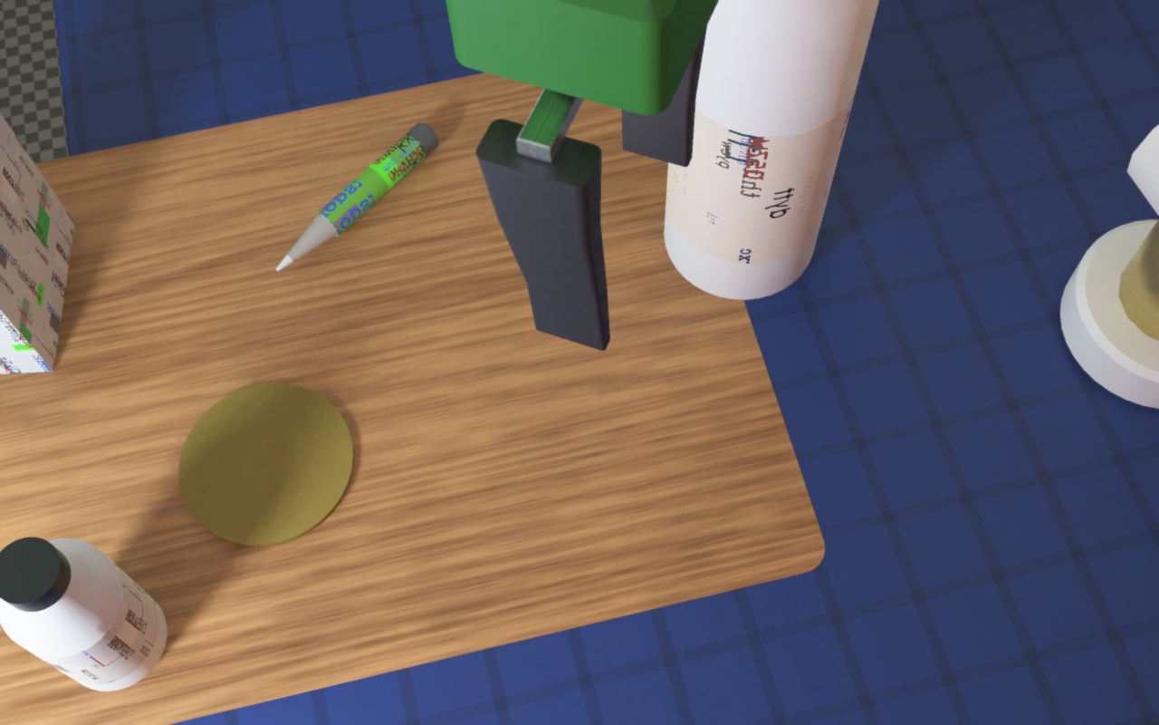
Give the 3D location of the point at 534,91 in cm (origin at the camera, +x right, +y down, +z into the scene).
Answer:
(-2.8, -16.8, 82.3)

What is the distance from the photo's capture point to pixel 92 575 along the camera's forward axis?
59.6cm

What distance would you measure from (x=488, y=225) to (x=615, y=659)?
0.875ft

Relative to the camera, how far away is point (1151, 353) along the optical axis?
69.5cm

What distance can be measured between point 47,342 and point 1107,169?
0.621m

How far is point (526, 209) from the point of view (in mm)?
335

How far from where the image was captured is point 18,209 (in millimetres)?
707

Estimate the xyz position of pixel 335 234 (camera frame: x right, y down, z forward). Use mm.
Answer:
(-142, -74, 771)

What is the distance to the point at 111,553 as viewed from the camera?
696 mm

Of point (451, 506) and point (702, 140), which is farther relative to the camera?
point (451, 506)

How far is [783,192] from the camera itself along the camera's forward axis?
0.659 meters

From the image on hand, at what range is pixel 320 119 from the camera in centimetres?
81.7

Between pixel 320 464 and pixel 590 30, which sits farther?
pixel 320 464

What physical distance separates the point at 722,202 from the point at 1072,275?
0.218m

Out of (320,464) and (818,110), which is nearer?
(818,110)

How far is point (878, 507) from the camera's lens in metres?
0.698

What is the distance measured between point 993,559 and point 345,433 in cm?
34.8
